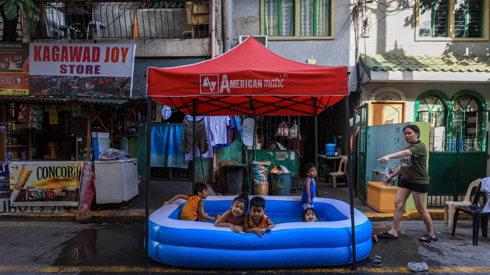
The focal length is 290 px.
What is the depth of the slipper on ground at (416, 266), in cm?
401.2
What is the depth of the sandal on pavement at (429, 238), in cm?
513.7
